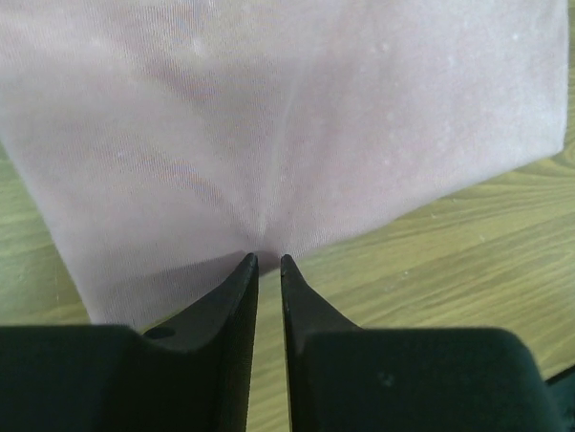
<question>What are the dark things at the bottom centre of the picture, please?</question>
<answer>The gripper's two fingers.</answer>
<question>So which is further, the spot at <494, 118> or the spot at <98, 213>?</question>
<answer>the spot at <494, 118></answer>
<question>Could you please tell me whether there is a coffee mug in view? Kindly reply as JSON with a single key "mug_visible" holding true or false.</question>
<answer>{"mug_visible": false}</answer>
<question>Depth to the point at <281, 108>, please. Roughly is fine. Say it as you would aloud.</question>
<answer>one hundred forty-five millimetres</answer>
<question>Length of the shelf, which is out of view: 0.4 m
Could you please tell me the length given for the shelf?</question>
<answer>The shelf's length is given as 0.4 m.</answer>
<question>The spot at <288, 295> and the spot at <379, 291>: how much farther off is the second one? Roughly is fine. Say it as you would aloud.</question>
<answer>ninety-eight millimetres</answer>
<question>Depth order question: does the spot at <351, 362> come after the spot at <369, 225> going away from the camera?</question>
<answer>no</answer>
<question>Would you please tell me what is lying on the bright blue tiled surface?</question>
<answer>Pink fabric, but the surface is wood-grained.</answer>
